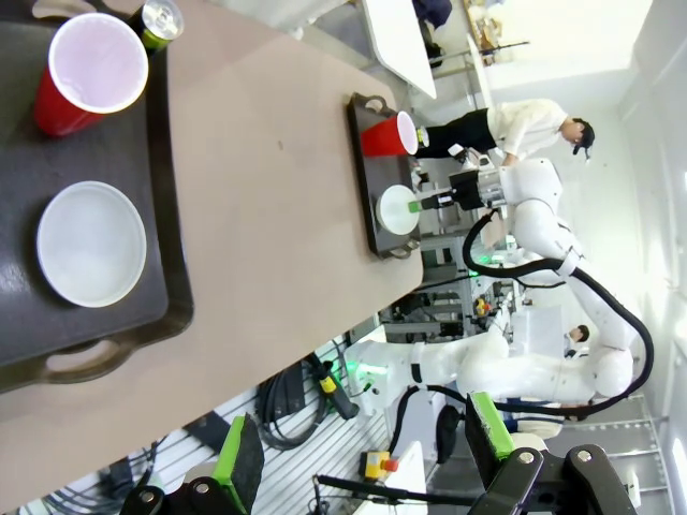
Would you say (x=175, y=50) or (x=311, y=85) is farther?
(x=311, y=85)

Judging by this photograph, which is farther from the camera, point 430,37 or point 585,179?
point 585,179

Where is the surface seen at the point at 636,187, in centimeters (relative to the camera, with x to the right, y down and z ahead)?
(363.3, -94.9, 380.4)

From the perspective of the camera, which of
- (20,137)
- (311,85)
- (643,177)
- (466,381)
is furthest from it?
(643,177)

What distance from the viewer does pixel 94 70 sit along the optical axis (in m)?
0.295

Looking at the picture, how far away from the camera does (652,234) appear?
3.573 m

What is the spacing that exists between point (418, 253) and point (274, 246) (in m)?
0.629

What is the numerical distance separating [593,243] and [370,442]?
441.7 cm

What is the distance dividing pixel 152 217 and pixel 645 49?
15.860 feet

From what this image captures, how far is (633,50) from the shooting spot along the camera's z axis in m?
3.037

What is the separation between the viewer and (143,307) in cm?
39.2

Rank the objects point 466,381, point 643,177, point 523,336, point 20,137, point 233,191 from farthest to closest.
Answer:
point 643,177
point 523,336
point 466,381
point 233,191
point 20,137

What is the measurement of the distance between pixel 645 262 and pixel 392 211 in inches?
184.40

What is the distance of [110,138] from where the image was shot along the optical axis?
361 mm

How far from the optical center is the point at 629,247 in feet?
12.938

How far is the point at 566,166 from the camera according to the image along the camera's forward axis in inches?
164.35

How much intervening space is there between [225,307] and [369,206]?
0.452 m

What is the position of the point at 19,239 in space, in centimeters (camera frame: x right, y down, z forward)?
(-30.1, -2.2, 27.3)

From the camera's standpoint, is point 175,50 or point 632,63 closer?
point 175,50

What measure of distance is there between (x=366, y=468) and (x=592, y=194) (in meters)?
4.536

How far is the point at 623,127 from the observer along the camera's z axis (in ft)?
12.257

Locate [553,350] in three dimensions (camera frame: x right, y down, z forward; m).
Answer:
(1.426, 0.588, 2.338)

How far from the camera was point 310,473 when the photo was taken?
0.836 m
